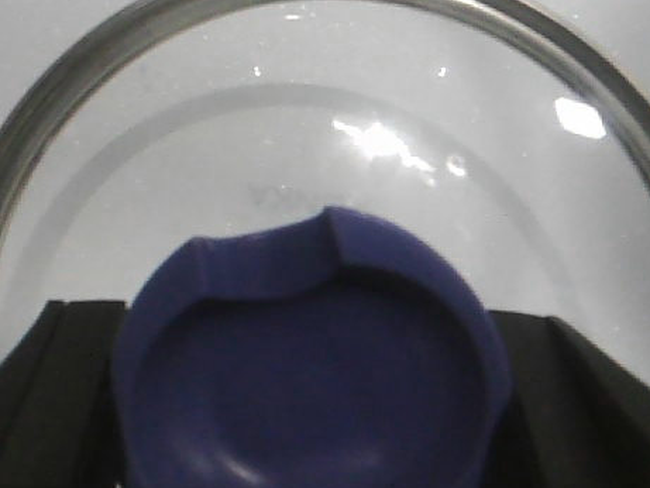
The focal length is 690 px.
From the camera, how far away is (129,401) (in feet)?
0.27

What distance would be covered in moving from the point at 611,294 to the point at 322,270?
5.71 inches

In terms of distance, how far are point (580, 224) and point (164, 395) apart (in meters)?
0.15

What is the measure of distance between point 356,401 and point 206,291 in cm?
2.3

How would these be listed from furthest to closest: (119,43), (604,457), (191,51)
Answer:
1. (191,51)
2. (119,43)
3. (604,457)

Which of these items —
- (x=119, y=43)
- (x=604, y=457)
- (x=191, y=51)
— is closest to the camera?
(x=604, y=457)

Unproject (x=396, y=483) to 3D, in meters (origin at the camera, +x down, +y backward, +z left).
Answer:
(0.029, -0.087, -0.009)

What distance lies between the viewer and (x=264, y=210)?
0.637ft

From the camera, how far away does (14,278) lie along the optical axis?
7.49 inches

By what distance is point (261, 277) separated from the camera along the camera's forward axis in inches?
3.36

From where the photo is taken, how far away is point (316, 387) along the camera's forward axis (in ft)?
0.29

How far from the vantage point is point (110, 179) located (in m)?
0.19

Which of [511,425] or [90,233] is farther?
[90,233]

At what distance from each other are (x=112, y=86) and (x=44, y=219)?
41 millimetres

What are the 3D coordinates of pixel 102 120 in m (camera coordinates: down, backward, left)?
(-0.034, -0.187, 0.061)

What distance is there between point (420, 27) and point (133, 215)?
9.6 cm

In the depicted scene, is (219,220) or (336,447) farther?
(219,220)

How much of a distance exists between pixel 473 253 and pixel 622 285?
44mm

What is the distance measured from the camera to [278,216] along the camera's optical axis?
195 millimetres

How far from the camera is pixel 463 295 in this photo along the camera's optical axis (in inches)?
3.39

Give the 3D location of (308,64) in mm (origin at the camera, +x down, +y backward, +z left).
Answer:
(-50, -190, 5)

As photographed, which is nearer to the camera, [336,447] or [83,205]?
[336,447]

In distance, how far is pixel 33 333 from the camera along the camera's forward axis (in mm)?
93
